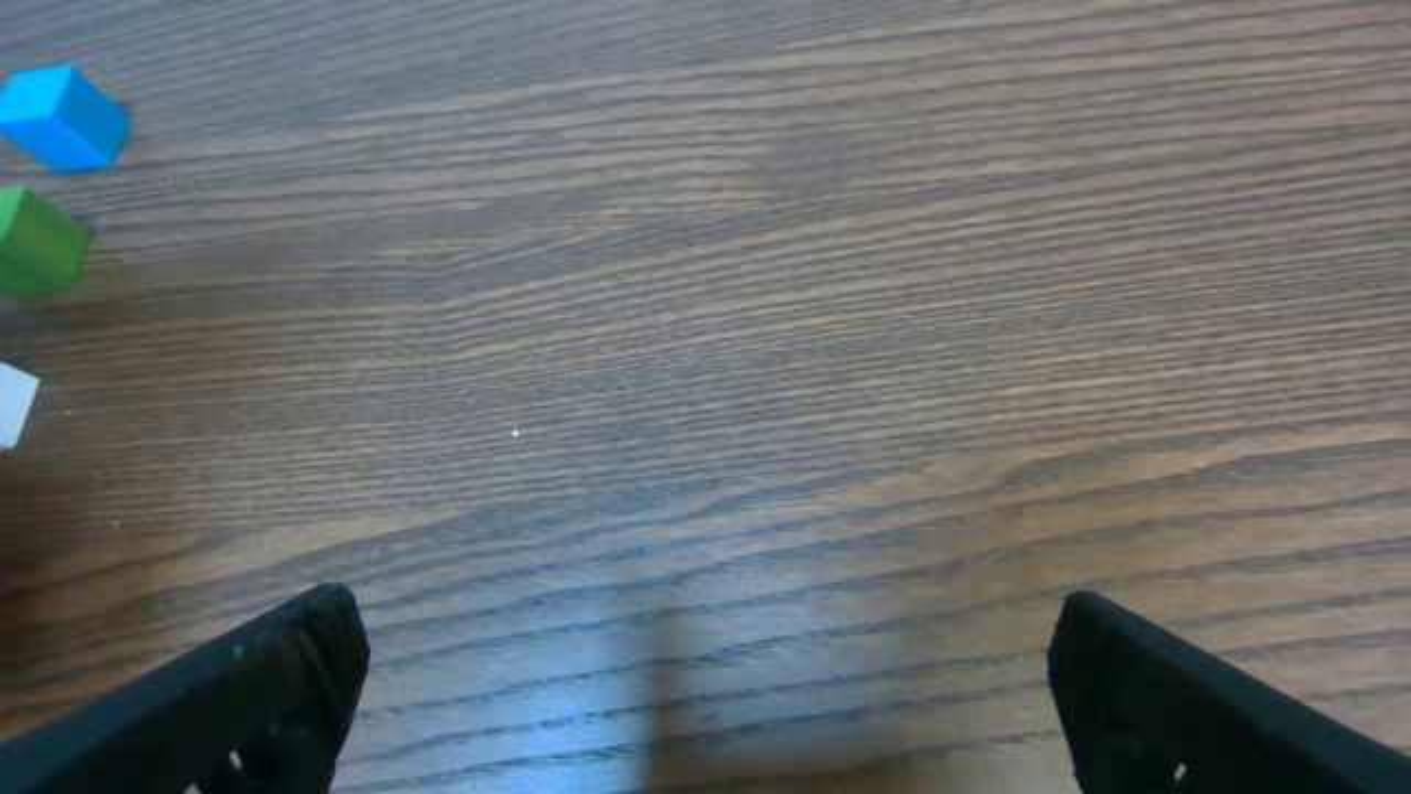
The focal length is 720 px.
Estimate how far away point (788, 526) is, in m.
0.192
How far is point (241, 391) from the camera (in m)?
0.233
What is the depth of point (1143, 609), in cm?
17.3
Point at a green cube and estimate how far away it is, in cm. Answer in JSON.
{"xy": [40, 234], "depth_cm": 25.3}
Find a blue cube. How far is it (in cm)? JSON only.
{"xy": [60, 120], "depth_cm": 27.3}
